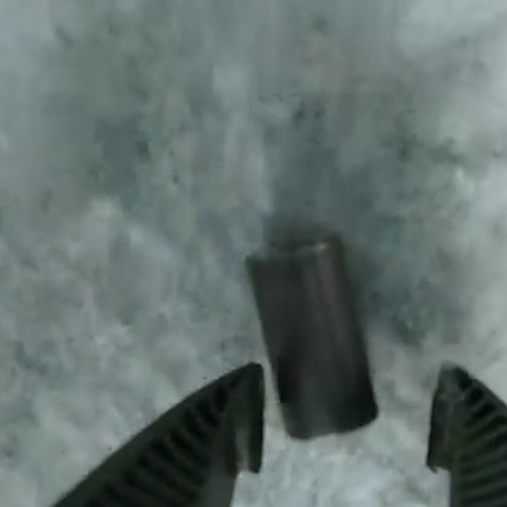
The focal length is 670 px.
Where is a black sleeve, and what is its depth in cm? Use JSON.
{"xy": [305, 321], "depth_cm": 12.3}
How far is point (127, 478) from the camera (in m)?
0.10
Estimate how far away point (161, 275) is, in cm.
13.3
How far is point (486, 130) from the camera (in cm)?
13.7
